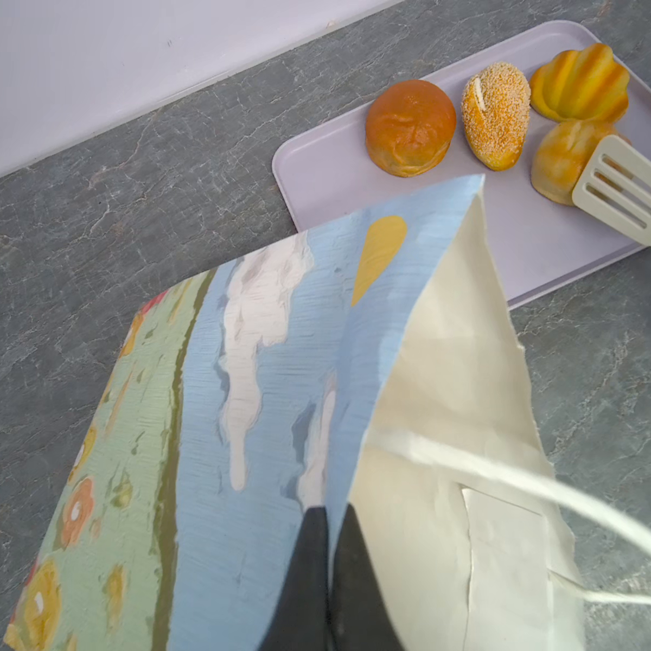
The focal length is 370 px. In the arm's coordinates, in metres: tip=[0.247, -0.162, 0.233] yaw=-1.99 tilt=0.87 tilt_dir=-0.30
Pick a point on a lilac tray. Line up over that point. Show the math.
Lilac tray: at (318, 180)
Going straight down, the gripper lands at: (355, 501)
Offset right in the picture ~ -0.027 m
Offset up in the picture ~ 0.303 m
Picture right, in the arm's axes = (cos(yaw), sin(yaw)) = (cos(-1.99), sin(-1.99)) = (-0.407, -0.913)
Picture up, in the arm's axes = (-sin(yaw), cos(yaw)) = (0.913, -0.407)
Move = offset right * picture right + offset up * picture up = -0.027 * (-0.407, -0.913) + 0.303 * (0.913, -0.407) = (0.288, -0.099) m
Target = tip + move = (0.247, -0.162) + (0.288, -0.099) = (0.535, -0.261) m
Length of the move = sqrt(0.288**2 + (-0.099)**2) = 0.305 m
Lined up before moving (within 0.02 m)? 0.305 >= 0.02, so no
